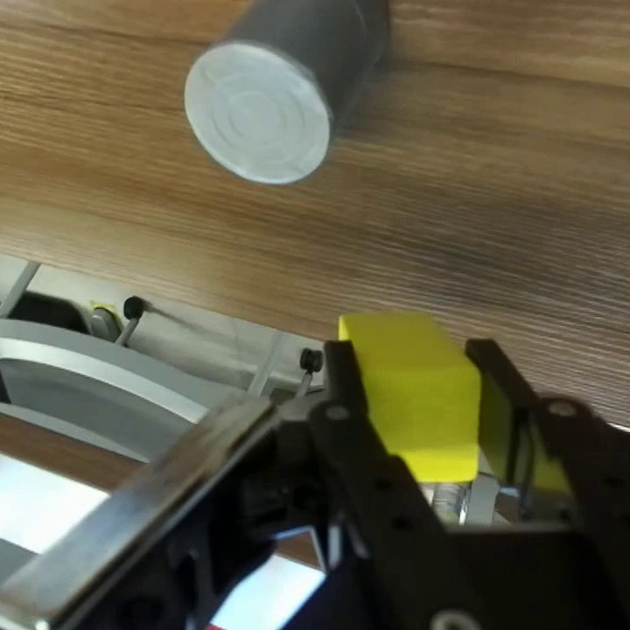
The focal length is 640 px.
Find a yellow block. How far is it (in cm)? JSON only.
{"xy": [419, 373], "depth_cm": 14.9}
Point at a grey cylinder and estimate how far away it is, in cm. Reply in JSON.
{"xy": [275, 81], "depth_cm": 16.0}
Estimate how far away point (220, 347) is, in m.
1.470
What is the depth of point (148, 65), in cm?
24.3
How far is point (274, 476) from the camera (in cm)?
11.7
